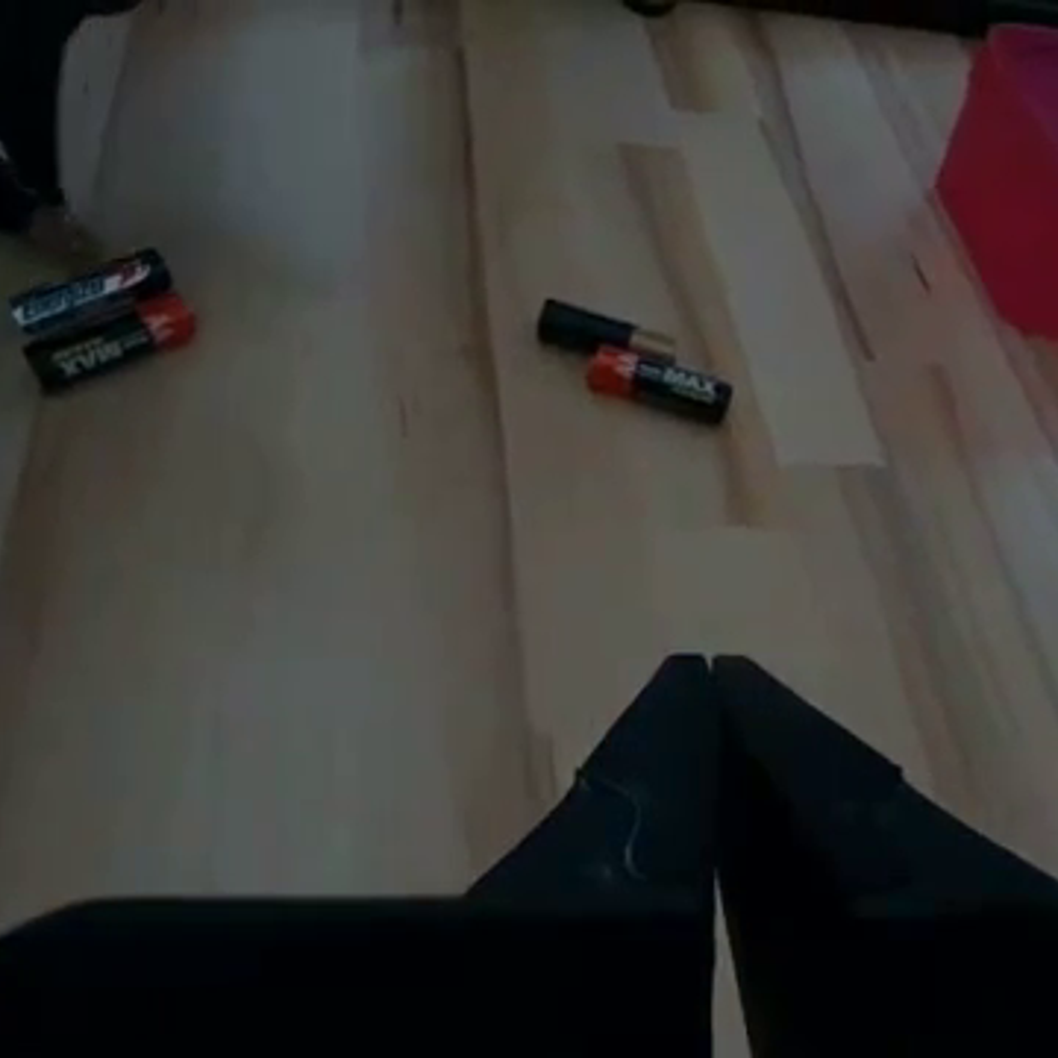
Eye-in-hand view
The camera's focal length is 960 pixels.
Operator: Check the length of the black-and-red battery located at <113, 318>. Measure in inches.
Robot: About 1.8 inches.
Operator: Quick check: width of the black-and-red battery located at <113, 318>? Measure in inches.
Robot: About 1.3 inches.
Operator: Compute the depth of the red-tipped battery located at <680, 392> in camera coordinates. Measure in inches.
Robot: About 12.6 inches.
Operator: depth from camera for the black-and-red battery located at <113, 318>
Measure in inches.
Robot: About 11.3 inches.
